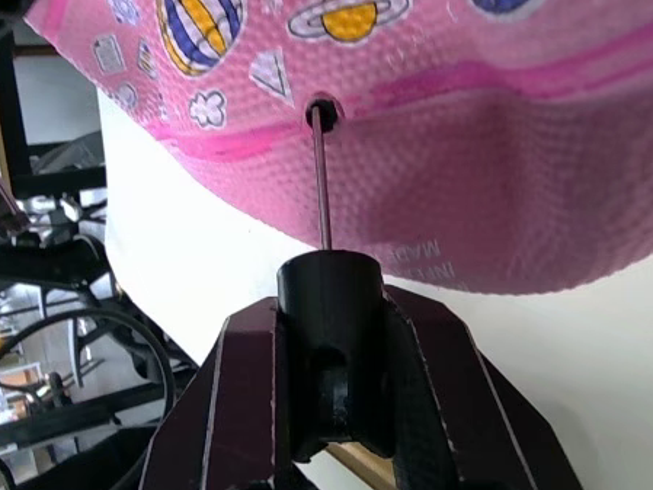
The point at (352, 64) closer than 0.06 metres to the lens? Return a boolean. False
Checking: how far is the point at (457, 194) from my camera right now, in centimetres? Approx. 10 centimetres
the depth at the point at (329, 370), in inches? Approx. 3 inches
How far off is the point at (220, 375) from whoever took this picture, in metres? Approx. 0.07 metres
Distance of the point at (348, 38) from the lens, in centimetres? Approx. 9 centimetres
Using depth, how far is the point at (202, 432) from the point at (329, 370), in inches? Approx. 1 inch
